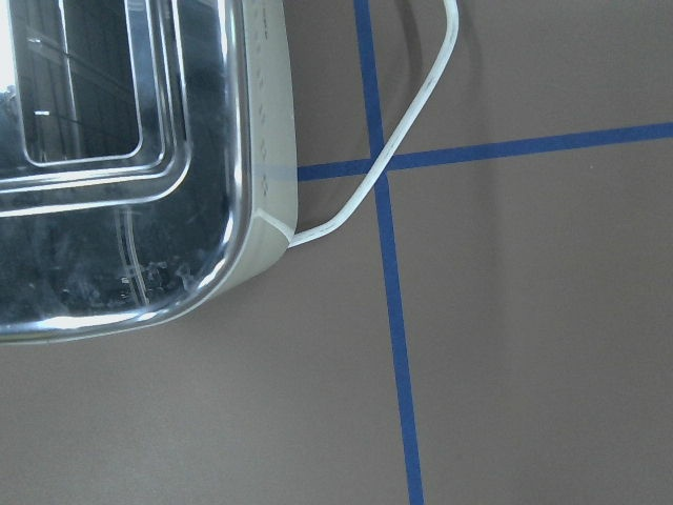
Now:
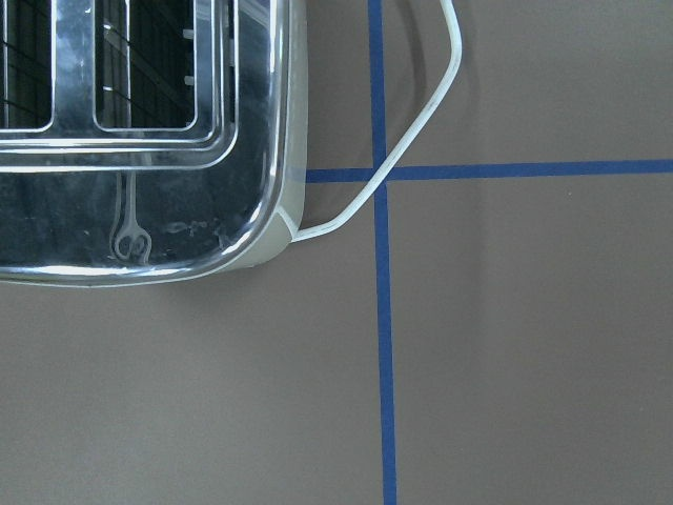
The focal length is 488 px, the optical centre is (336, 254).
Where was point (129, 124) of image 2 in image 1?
[78, 150]
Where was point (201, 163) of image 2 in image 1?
[154, 193]
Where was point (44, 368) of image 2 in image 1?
[46, 399]
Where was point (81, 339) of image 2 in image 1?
[80, 366]
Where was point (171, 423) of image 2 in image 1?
[182, 446]
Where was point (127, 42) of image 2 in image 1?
[66, 54]
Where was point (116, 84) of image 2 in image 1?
[59, 105]
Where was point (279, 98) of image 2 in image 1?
[237, 107]
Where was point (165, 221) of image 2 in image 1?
[119, 265]
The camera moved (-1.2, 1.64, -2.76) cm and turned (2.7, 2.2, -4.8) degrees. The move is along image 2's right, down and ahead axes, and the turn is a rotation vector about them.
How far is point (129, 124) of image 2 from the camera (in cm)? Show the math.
Same point in image 1: (78, 150)
Lens distortion: small
Corrected for the turn = (78, 150) rotated by (-2.7, -2.2, 4.8) degrees = (65, 150)
Shift in x = 65 - 129 = -64 px
Pixels from centre = 65 - 336 = -271 px
Depth = (focal length * move right - pixels from centre * move ahead) / shift = (488 * (-1.2) - (-271) * (-2.76)) / (-64) = (-585.6 - 747.96) / (-64) = -1333.56 / (-64) = 20.8 cm
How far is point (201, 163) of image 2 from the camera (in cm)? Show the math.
Same point in image 1: (154, 193)
Lens distortion: small
Corrected for the turn = (154, 193) rotated by (-2.7, -2.2, 4.8) degrees = (138, 200)
Shift in x = 138 - 201 = -63 px
Pixels from centre = 138 - 336 = -198 px
Depth = (focal length * move right - pixels from centre * move ahead) / shift = (488 * (-1.2) - (-198) * (-2.76)) / (-63) = (-585.6 - 546.48) / (-63) = -1132.08 / (-63) = 18.0 cm
